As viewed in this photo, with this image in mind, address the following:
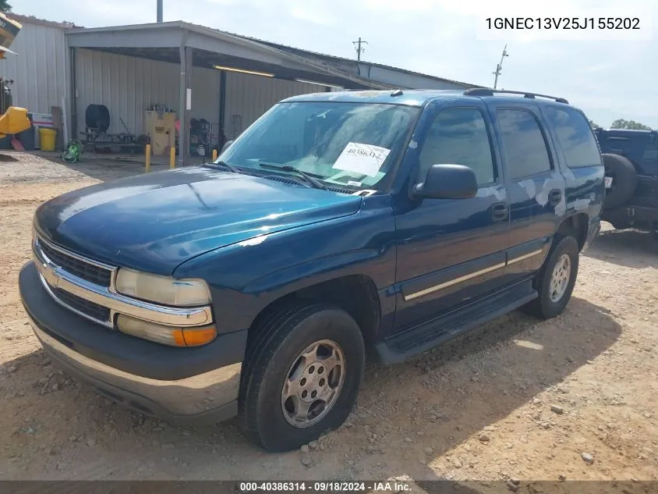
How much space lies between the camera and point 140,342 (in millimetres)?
2413

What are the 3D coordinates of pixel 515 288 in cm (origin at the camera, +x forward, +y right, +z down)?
(456, 157, 35)

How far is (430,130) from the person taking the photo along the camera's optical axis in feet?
11.5

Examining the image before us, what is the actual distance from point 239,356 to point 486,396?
2.00m

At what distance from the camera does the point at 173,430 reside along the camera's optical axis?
3.05 m

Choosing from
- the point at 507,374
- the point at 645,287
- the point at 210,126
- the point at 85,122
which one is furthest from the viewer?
the point at 210,126

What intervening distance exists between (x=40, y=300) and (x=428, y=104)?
2.61 m

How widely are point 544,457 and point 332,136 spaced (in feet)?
7.72

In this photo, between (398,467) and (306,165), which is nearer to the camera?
(398,467)

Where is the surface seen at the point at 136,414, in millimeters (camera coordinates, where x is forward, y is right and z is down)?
(3142, -1120, 973)

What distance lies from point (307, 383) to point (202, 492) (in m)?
0.72

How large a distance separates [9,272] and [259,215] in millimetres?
3725

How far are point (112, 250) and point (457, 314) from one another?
2422 millimetres

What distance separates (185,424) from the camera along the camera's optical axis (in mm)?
2503

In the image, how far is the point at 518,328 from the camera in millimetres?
4983

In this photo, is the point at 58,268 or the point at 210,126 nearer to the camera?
the point at 58,268

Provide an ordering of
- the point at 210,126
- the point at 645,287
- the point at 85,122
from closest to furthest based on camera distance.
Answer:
the point at 645,287 → the point at 85,122 → the point at 210,126

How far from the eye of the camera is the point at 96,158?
1771 cm

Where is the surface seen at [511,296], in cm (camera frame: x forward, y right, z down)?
(446, 150, 41)

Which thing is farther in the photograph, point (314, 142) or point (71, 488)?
point (314, 142)

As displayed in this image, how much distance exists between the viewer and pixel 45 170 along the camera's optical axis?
13.5 metres

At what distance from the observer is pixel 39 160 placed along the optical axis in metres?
15.4

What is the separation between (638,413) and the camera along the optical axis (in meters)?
3.65
